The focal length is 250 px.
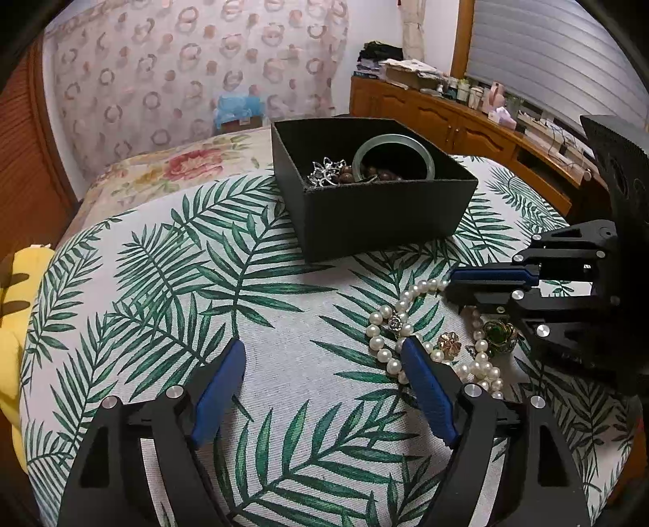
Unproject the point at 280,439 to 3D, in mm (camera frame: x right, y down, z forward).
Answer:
(-20, 75, 96)

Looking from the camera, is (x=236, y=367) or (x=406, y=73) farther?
(x=406, y=73)

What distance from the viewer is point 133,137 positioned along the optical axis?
1.229 m

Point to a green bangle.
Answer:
[390,156]

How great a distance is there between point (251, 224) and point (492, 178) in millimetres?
337

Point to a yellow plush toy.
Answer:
(12, 308)

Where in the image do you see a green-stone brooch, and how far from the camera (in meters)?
(497,330), 0.130 meters

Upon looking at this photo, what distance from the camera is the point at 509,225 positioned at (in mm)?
214

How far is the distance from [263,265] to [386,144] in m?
0.180

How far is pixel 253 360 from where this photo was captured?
0.120 meters

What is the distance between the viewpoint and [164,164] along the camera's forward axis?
0.868 metres

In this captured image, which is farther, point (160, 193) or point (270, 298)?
point (160, 193)

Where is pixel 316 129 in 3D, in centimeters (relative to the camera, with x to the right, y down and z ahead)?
(-0.8, -13.6, 20.3)

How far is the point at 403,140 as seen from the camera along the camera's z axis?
0.195m

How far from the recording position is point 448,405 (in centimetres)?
6.8

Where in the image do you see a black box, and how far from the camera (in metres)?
(385, 211), 0.143 metres

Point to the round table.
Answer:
(203, 284)

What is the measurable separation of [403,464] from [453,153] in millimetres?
1547

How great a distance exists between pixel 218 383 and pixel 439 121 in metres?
1.645

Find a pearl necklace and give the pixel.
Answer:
(390, 324)

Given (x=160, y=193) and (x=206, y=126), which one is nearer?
(x=160, y=193)

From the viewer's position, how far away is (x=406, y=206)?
0.476 ft

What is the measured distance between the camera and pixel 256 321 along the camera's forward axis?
0.134 meters
